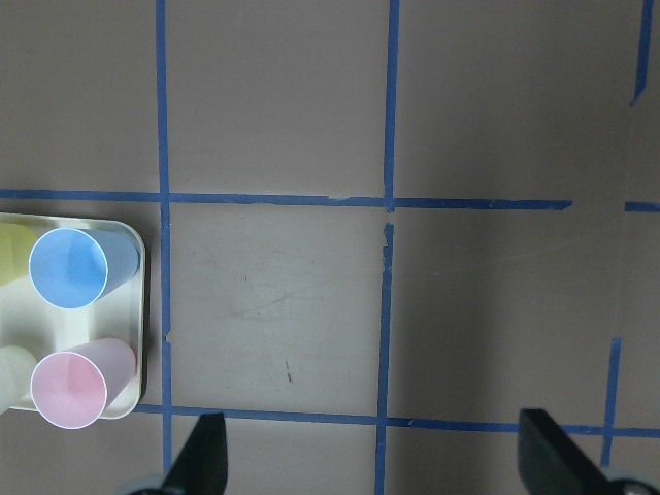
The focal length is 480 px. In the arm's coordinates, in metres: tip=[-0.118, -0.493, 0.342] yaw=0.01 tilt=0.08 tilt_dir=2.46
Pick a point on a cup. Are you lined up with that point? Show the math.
Cup: at (78, 265)
Where the gripper would land: (366, 281)
Gap right in the picture ≈ -0.300 m
Gap up in the picture ≈ 0.024 m
Picture right, in the arm's axes = (cos(yaw), sin(yaw)) = (cos(0.01), sin(0.01)) = (1.000, 0.010)
Picture up, in the arm's axes = (-sin(yaw), cos(yaw)) = (-0.010, 1.000)
Move = gap right × picture right + gap up × picture up = -0.300 × (1.000, 0.010) + 0.024 × (-0.010, 1.000) = (-0.300, 0.021) m
Goal = tip + move = (-0.118, -0.493) + (-0.300, 0.021) = (-0.418, -0.472) m
Distance to move = √((-0.300)² + 0.021²) = 0.301 m
Lined up (within 0.02 m)? 0.301 ≥ 0.02, so no
